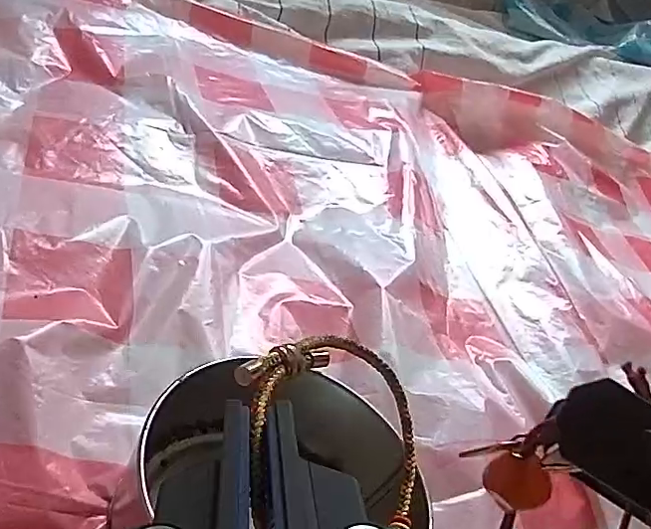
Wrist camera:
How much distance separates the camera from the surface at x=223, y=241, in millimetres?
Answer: I'd estimate 316 millimetres.
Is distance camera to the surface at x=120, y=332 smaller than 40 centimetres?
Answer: Yes
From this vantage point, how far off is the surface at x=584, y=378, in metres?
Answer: It's roughly 0.336 metres from the lens.
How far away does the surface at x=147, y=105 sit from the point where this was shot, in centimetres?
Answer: That's 37.9 centimetres.
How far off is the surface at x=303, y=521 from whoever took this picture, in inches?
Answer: Depth: 3.5 inches.
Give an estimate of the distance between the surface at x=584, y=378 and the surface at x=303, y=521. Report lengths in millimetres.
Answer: Looks like 295 millimetres.
